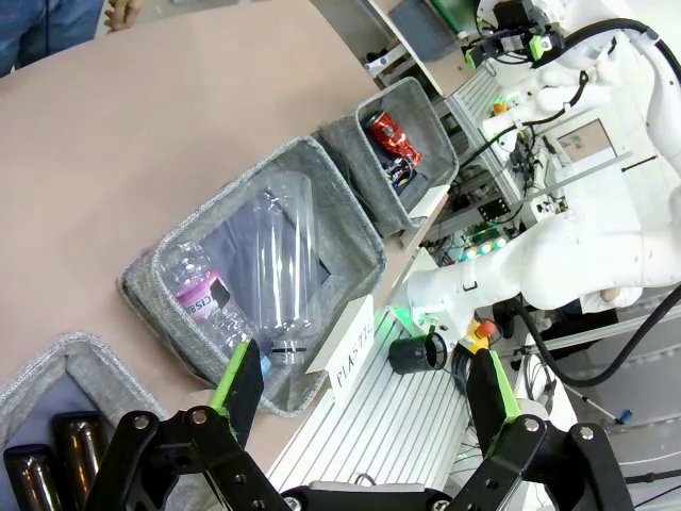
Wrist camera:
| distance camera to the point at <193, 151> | 48.2 cm |
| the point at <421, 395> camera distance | 85.6 cm |
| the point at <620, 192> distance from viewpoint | 143.7 cm |
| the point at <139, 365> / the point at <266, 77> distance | 50.4 cm |
